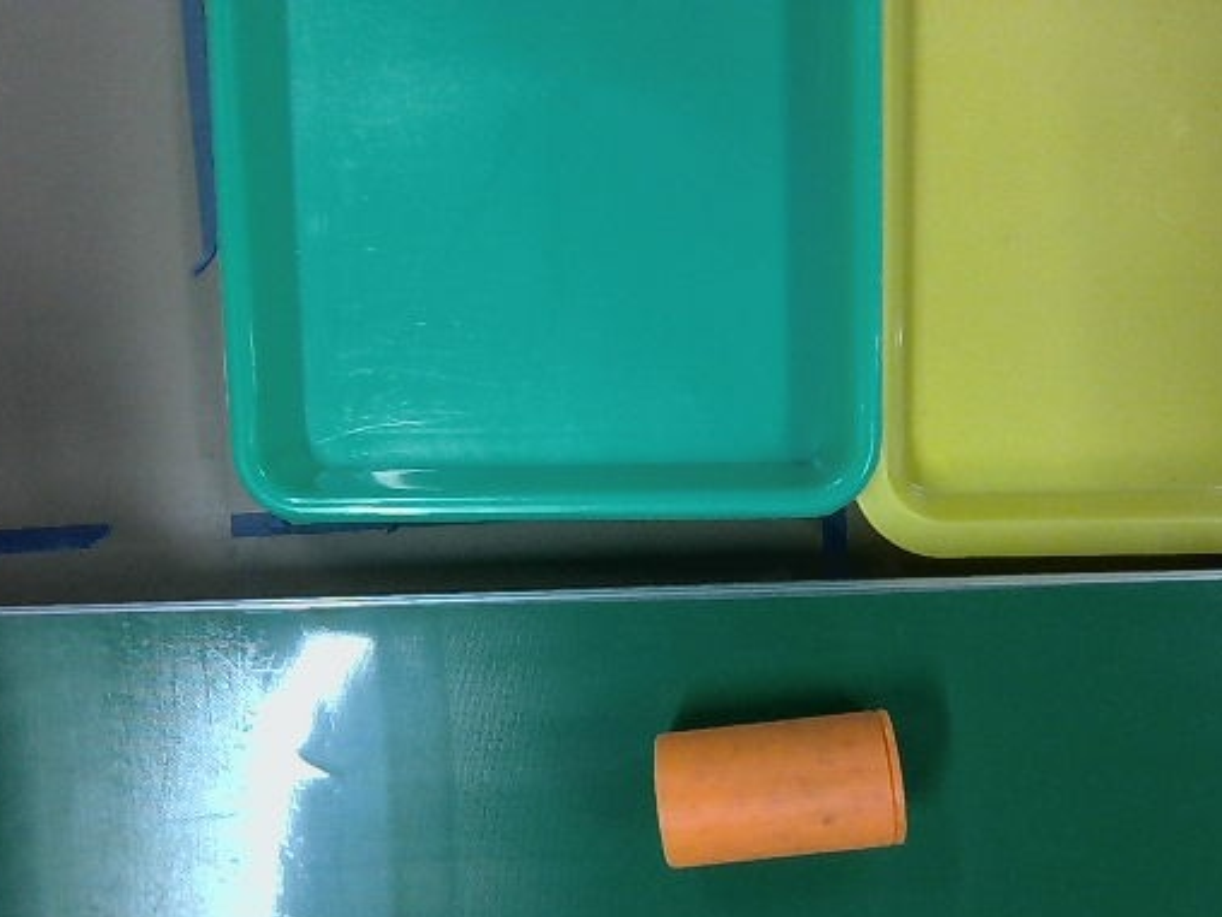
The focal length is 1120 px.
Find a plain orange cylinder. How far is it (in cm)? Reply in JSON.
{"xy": [787, 788], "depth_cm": 37.6}
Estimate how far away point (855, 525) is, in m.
0.462
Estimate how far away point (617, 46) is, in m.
0.438
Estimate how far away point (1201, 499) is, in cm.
45.2
